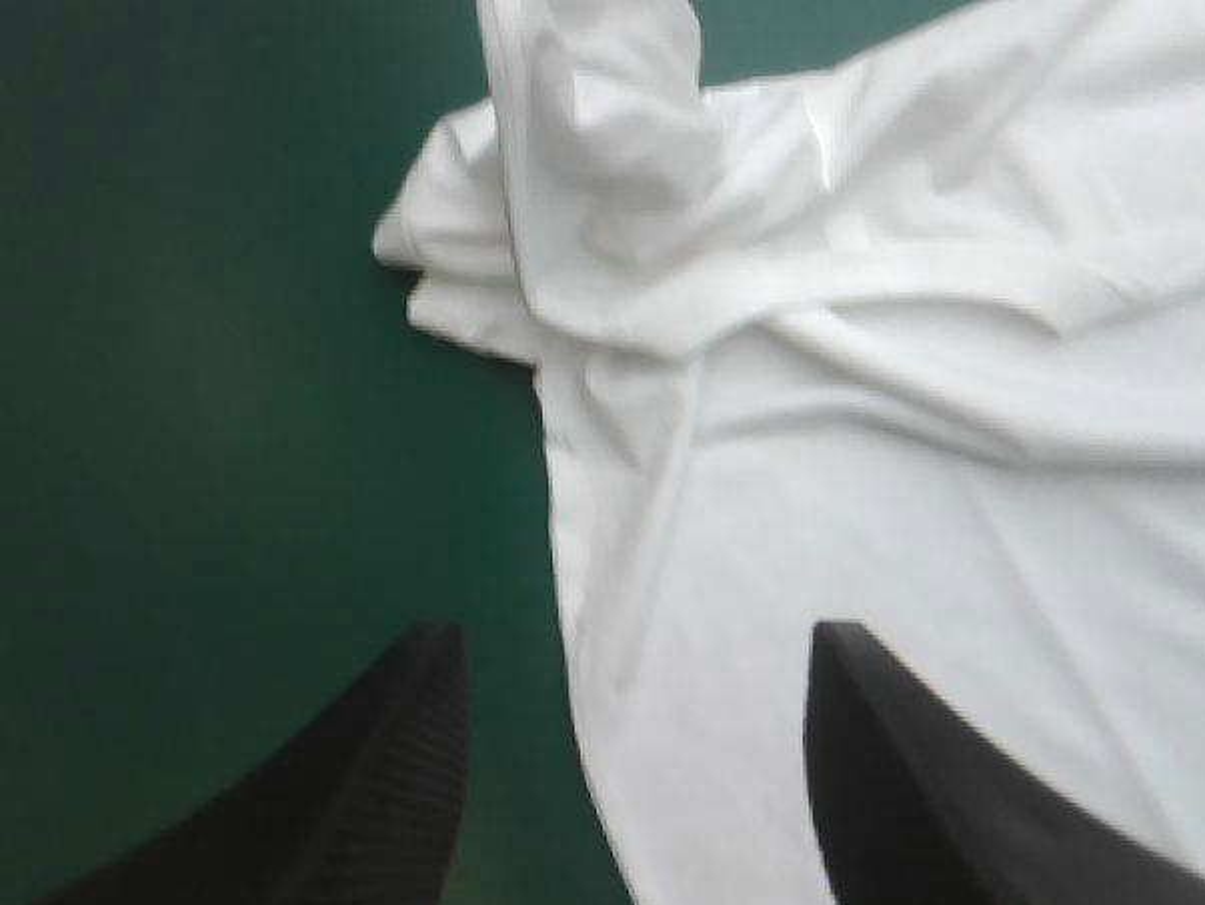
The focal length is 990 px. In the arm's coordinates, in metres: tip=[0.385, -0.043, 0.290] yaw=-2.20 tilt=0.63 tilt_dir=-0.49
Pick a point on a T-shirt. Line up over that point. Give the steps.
T-shirt: at (901, 335)
Spot straight below the gripper: (706, 691)
Gap right in the image ≈ 0.073 m
Gap up in the image ≈ 0.117 m
Image right, in the arm's axes = (cos(yaw), sin(yaw)) = (cos(-2.20), sin(-2.20)) = (-0.589, -0.808)
Image up, in the arm's axes = (-sin(yaw), cos(yaw)) = (0.808, -0.589)
Move = gap right × image right + gap up × image up = 0.073 × (-0.589, -0.808) + 0.117 × (0.808, -0.589) = (0.052, -0.128) m
New position = tip + move = (0.385, -0.043) + (0.052, -0.128) = (0.437, -0.171) m
Distance to move = √(0.052² + (-0.128)²) = 0.138 m
Lined up before the move (within 0.02 m)? 0.138 ≥ 0.02, so no
